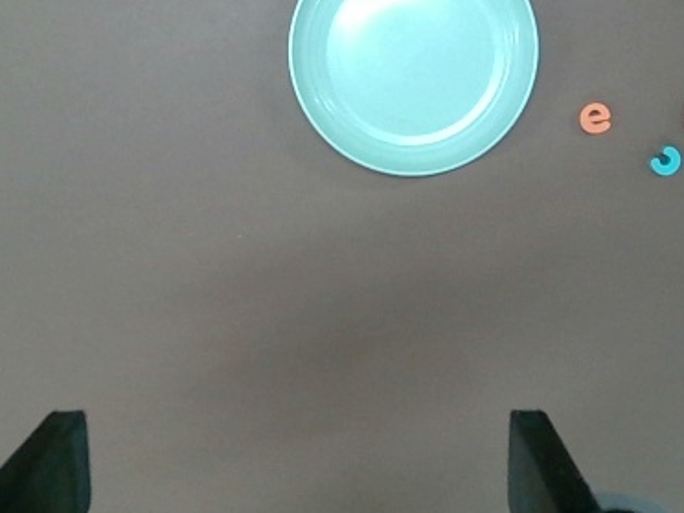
Q1. What is the remaining forward travel for the fingers to reach the green plate @ <416, 46>? Answer in a sentence.
A1. The fingertips would draw level with the green plate @ <416, 46> after a forward move of 42.9 centimetres.

Q2. What planar nudge makes the fingers point straight at the green plate @ <416, 46>? Answer in a sentence.
A2. The alignment correction needed for the green plate @ <416, 46> in the tool frame is 6.7 centimetres right and 11.5 centimetres up.

